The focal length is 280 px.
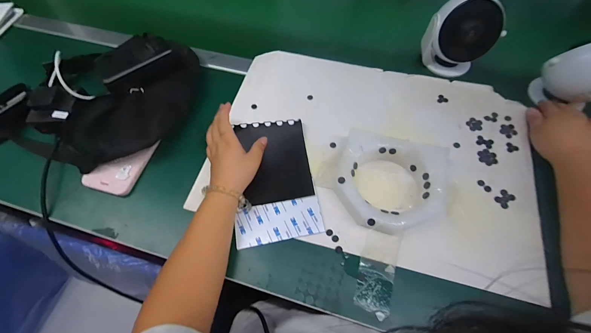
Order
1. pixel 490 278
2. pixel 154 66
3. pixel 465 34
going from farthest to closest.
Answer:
pixel 154 66, pixel 465 34, pixel 490 278

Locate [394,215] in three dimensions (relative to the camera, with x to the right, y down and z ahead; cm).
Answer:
(13.0, 6.5, 36.6)

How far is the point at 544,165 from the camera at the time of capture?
41.6 cm

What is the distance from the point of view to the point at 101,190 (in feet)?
1.397

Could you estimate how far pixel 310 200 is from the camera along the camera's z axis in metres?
0.410

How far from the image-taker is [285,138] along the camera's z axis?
17.82 inches

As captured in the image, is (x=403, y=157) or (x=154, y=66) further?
(x=154, y=66)

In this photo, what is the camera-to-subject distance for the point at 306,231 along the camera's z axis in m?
0.390

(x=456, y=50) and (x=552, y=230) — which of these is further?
(x=456, y=50)

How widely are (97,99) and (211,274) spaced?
363mm

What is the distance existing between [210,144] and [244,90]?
0.494 ft

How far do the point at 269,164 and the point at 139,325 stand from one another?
0.872ft

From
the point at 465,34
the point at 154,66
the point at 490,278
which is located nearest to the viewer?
the point at 490,278

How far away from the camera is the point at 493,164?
0.436 m

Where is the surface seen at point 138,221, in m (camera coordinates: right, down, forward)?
(-0.235, 0.083, 0.418)

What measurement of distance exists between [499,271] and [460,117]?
0.825 feet

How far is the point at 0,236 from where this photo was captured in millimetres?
586

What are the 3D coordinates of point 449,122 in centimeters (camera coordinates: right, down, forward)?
(26.3, -7.5, 47.7)

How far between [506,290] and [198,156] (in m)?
0.470

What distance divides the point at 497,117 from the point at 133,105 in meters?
0.616

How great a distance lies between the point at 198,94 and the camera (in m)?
0.515

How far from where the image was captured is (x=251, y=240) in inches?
15.25

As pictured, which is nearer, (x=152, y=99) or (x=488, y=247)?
(x=488, y=247)
